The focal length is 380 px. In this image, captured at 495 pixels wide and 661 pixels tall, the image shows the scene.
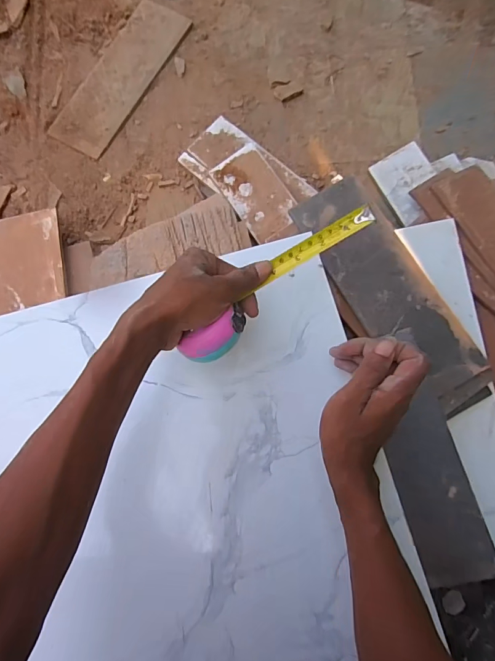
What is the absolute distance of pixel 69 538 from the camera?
24.1 cm

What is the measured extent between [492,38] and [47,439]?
86.7cm

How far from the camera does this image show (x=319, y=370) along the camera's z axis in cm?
43.9

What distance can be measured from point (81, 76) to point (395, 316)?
634 millimetres

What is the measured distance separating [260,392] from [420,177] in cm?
40.5

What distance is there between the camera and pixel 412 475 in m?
0.476

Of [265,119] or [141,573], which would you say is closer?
[141,573]

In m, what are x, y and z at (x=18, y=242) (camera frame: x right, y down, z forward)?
(-0.331, -0.124, 0.531)

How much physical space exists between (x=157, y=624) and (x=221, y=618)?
2.67 inches

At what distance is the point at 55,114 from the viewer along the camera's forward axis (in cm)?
63.0

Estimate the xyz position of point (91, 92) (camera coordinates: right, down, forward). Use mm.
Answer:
(-262, -388, 646)

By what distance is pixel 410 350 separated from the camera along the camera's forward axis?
35.7cm

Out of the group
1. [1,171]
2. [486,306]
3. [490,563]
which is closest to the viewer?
[490,563]

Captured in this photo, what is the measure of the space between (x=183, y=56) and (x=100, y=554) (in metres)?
0.758

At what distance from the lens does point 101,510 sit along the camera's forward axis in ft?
1.260

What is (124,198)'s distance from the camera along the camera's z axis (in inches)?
24.13

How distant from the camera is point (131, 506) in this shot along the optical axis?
1.285 ft

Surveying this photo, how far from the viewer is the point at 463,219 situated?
21.59 inches

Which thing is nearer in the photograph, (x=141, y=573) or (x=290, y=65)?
(x=141, y=573)

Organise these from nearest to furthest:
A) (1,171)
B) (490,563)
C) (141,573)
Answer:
(141,573) → (490,563) → (1,171)

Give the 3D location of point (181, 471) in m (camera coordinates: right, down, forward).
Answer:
(-0.074, 0.158, 0.405)

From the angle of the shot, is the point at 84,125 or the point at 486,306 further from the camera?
the point at 84,125

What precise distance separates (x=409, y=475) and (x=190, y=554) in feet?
0.924
